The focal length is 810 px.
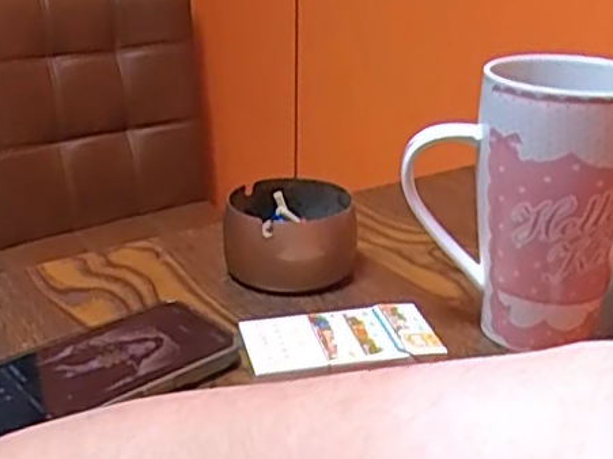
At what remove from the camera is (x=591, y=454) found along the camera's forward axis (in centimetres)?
10.6

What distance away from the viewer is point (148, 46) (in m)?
1.406

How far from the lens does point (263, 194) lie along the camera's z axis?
0.563 m

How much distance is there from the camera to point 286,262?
1.749 ft

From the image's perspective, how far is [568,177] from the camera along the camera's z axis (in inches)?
15.58

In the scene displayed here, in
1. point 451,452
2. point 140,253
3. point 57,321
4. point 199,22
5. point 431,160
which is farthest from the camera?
point 199,22

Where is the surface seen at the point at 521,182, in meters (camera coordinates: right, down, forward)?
(0.108, -0.024, 0.411)

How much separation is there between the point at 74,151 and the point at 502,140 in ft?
3.753

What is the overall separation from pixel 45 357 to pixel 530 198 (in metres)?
0.265

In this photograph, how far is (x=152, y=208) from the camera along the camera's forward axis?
1.471 metres

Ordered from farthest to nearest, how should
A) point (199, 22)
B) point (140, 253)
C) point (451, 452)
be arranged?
point (199, 22), point (140, 253), point (451, 452)

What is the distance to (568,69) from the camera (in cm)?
45.7

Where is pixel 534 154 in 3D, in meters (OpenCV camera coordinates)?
(0.112, -0.037, 0.401)

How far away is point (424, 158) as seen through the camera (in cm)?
82.1

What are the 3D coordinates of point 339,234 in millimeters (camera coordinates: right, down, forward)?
(21, 3, 522)

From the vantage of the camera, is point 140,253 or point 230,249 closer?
point 230,249

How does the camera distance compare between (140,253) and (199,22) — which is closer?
(140,253)

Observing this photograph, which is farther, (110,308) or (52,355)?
(110,308)

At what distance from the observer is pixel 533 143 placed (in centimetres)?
40.0

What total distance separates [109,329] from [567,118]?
26.8cm

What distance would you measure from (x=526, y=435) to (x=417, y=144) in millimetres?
333

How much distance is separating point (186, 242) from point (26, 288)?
0.125 m

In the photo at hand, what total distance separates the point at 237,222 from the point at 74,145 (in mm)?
975
